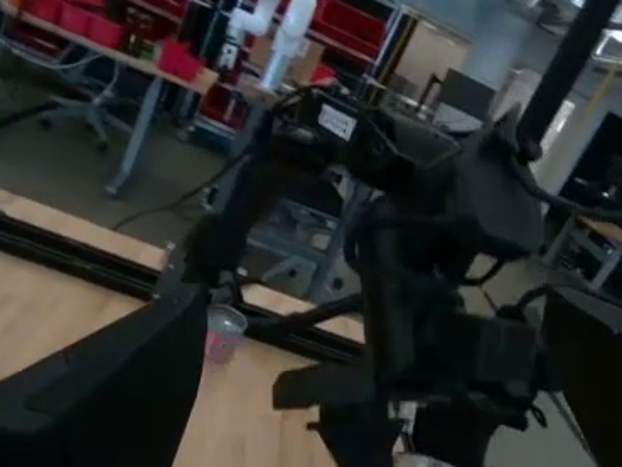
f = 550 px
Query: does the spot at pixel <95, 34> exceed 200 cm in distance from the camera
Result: Yes
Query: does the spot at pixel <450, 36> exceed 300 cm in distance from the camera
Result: Yes
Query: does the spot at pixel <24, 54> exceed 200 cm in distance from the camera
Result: Yes
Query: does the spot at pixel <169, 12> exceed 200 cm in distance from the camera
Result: Yes
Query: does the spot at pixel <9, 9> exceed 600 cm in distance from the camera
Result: No
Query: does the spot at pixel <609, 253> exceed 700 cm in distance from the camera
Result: No
